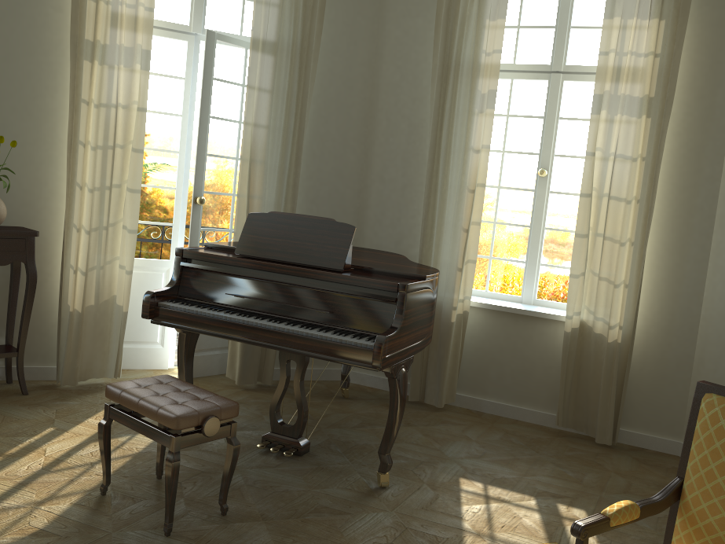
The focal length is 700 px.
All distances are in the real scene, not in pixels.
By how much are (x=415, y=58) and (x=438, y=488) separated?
336 centimetres

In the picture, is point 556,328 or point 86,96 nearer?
point 86,96

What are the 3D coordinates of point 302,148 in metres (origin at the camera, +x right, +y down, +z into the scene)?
(-0.46, -0.95, 5.38)

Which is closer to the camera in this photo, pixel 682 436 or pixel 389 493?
pixel 389 493

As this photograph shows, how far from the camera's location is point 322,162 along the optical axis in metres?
5.67

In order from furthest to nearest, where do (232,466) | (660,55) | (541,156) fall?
(541,156)
(660,55)
(232,466)

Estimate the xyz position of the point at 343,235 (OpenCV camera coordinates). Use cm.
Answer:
(-11, -20, 390)

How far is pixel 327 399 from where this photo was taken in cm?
539

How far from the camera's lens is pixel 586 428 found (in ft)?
16.6

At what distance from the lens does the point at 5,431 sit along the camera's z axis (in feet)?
13.6

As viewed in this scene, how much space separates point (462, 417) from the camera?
5295 millimetres

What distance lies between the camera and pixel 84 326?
16.6ft

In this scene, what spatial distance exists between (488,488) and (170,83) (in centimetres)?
382

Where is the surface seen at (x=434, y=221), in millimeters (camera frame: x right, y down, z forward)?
(566, -397, 5433)

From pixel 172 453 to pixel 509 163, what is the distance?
3.66 meters

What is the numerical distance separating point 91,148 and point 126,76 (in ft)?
1.84

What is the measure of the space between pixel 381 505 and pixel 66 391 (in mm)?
2587

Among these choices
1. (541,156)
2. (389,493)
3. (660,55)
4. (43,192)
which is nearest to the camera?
(389,493)

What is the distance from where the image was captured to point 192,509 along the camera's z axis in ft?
11.1

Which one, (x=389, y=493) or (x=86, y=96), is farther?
(x=86, y=96)

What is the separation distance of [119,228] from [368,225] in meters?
1.96

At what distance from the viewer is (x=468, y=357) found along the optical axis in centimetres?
552

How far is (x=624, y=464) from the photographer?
462 centimetres
